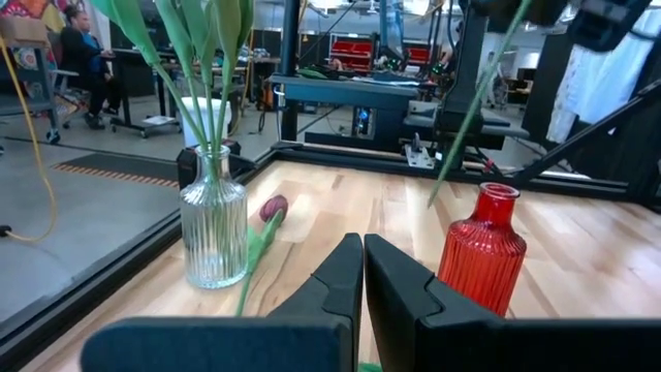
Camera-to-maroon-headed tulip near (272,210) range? Depth: 16.8 inches.
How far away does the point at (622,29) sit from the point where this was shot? 11.0 inches from the camera.
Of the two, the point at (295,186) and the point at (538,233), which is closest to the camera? That's the point at (538,233).
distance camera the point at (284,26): The depth is 41.5 inches.
